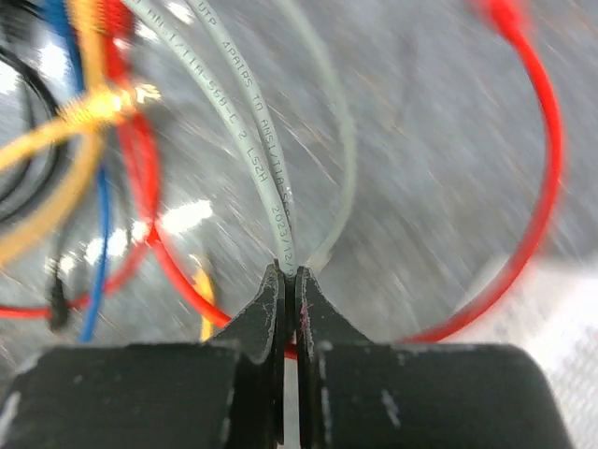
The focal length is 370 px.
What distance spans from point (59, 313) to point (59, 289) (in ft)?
0.052

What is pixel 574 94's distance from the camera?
248 millimetres

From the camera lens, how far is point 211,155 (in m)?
0.229

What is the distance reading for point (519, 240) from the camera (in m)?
0.271

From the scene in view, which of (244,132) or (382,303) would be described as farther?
(382,303)

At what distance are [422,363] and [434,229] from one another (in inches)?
9.57

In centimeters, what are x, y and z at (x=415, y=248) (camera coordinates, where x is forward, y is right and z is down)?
(26.2, 8.5, 1.6)

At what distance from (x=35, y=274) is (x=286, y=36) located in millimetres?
218

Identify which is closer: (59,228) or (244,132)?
(244,132)

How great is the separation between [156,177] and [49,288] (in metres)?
0.102

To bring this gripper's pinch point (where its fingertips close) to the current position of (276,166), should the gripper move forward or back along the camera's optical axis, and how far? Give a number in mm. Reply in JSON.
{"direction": "back", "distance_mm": 25}

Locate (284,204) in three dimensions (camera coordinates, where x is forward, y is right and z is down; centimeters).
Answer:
(12.3, -0.4, -0.7)

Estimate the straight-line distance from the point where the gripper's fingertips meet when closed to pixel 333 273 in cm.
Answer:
11.4

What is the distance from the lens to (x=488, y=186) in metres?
0.257

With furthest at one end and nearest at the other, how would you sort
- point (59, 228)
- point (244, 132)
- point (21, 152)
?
point (59, 228) → point (21, 152) → point (244, 132)

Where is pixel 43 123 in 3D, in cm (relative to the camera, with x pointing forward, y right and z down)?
(21.3, -14.9, -6.0)

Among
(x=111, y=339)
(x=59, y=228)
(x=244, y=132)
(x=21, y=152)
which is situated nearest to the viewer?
(x=244, y=132)

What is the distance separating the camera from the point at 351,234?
9.99 inches

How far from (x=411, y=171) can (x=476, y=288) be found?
0.350ft

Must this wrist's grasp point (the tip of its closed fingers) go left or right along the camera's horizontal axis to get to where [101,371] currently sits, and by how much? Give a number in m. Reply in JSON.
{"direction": "left", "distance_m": 0.016}

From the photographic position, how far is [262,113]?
0.395ft

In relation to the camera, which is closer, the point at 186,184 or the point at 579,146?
the point at 186,184

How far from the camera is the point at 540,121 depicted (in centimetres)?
25.0

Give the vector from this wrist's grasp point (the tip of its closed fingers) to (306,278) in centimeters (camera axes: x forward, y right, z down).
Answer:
(-2.4, 0.5, -0.3)

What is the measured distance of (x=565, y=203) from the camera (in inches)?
10.57

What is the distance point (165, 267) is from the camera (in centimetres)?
24.2

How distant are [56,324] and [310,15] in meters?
0.252
